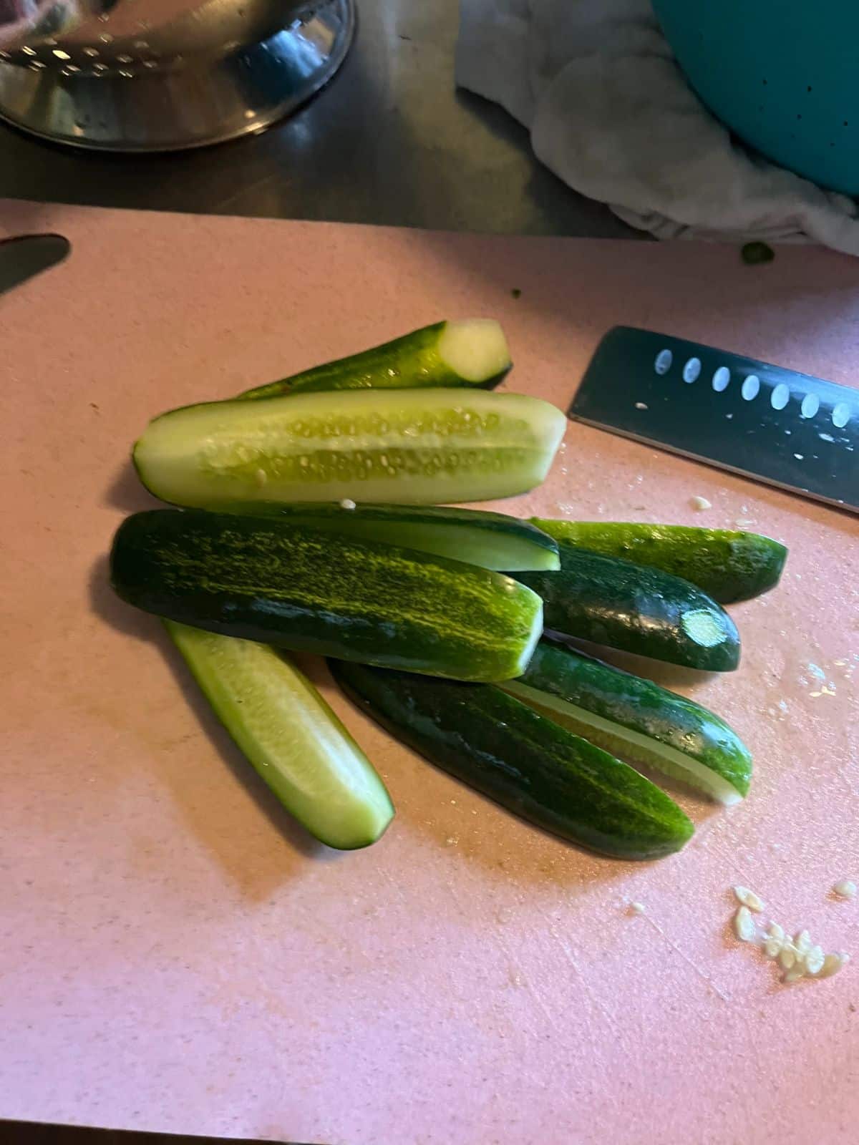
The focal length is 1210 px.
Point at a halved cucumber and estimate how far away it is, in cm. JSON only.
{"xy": [324, 592], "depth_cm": 39.6}
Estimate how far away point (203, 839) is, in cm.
41.2
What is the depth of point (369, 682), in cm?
41.7
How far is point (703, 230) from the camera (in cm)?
53.9
